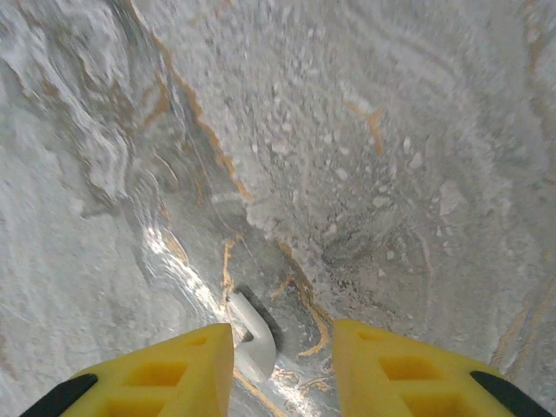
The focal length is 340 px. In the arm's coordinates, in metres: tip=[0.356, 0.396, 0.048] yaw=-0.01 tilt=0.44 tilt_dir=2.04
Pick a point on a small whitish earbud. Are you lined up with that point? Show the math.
Small whitish earbud: at (255, 355)
Going straight down, the gripper lands at: (299, 302)
Gap right in the image ≈ -0.017 m
Gap up in the image ≈ -0.020 m
Image right, in the arm's axes = (cos(yaw), sin(yaw)) = (cos(-0.01), sin(-0.01)) = (1.000, -0.010)
Image up, in the arm's axes = (-sin(yaw), cos(yaw)) = (0.010, 1.000)
Move = gap right × image right + gap up × image up = -0.017 × (1.000, -0.010) + (-0.020) × (0.010, 1.000) = (-0.017, -0.020) m
New position = tip + move = (0.356, 0.396) + (-0.017, -0.020) = (0.339, 0.376) m
Distance to move = √((-0.017)² + (-0.020)²) = 0.026 m
Lined up (within 0.02 m)? 0.026 ≥ 0.02, so no
